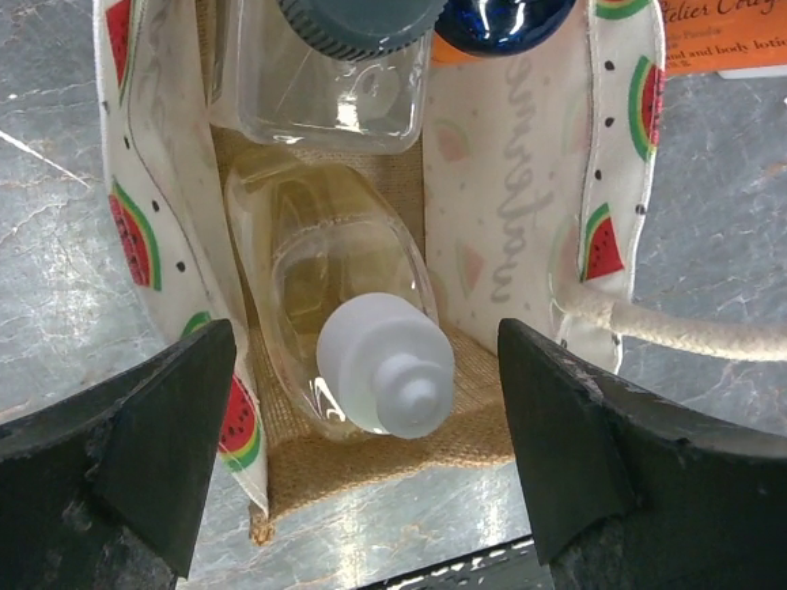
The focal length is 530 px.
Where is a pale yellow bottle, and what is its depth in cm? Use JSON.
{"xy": [360, 355], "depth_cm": 11.9}
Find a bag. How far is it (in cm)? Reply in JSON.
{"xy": [503, 174], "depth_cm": 24.4}
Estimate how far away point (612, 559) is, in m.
0.079
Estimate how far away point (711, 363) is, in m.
0.435
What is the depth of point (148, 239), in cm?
12.7
